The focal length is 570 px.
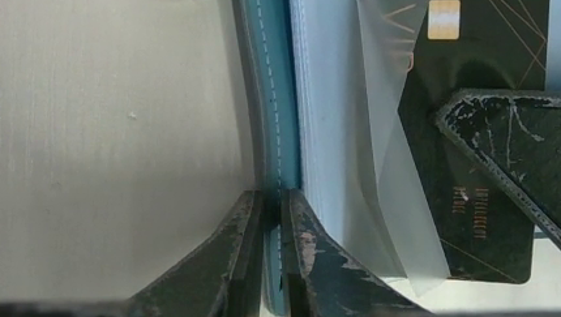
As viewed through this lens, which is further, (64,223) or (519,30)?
(519,30)

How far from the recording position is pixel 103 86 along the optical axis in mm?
127

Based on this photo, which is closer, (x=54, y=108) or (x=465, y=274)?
(x=54, y=108)

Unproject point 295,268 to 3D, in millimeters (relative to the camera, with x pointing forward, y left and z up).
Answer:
(93, -2, -18)

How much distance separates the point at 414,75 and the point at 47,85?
0.10m

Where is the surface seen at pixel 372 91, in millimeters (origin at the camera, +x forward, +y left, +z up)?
(160, -26, 19)

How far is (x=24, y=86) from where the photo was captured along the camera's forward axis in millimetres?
118

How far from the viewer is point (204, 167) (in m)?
0.14

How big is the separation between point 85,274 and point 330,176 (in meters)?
0.07

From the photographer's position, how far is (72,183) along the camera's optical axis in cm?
12.5

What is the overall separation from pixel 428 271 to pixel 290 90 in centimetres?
6.8

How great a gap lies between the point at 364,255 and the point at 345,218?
0.01m

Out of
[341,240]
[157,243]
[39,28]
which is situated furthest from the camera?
[341,240]

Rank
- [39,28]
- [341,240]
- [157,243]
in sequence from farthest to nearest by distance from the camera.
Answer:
1. [341,240]
2. [157,243]
3. [39,28]

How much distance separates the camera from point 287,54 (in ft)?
0.48

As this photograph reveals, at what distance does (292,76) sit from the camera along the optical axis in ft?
0.48

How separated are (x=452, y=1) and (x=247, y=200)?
81 mm

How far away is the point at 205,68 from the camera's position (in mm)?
142

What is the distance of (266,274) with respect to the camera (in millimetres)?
150

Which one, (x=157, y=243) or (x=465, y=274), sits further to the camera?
(x=465, y=274)

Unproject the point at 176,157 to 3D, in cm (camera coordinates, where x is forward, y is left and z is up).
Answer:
(13.9, 2.6, 0.0)

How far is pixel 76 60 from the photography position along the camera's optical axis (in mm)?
123

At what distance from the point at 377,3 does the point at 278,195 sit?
61 millimetres
